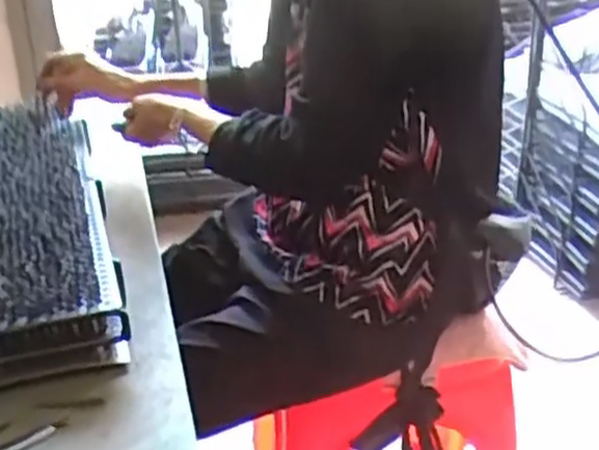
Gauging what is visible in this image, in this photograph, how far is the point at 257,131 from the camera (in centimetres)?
92.1

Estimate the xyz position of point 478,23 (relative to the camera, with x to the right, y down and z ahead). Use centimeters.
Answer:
(16.2, -18.3, 72.7)

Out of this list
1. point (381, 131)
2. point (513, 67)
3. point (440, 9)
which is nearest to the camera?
point (440, 9)

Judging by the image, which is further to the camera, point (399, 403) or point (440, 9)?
point (399, 403)

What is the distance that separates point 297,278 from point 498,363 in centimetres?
28.8

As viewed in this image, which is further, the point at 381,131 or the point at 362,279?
the point at 381,131

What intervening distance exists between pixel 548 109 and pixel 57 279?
166.6 cm

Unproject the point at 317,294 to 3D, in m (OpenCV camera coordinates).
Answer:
(0.020, 0.079, 0.901)

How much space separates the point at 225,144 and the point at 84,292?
30.3 centimetres

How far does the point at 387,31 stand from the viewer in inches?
28.66

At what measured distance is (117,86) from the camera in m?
1.161

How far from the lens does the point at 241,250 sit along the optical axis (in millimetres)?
1045

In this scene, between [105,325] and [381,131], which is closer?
[105,325]

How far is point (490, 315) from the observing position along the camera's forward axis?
99.3 cm

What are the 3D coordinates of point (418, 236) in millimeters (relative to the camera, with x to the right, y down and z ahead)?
(130, 13, 874)

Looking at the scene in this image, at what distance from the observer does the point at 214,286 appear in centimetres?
104.6

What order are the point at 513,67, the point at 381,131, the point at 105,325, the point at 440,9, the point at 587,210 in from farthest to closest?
the point at 513,67, the point at 587,210, the point at 381,131, the point at 105,325, the point at 440,9

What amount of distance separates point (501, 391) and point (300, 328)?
309mm

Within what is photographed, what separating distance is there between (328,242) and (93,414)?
355mm

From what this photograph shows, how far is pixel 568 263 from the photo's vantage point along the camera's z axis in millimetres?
2025

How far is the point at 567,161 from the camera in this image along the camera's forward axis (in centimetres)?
205.3

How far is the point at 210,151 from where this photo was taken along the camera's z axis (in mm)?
996

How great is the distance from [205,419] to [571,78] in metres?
1.738
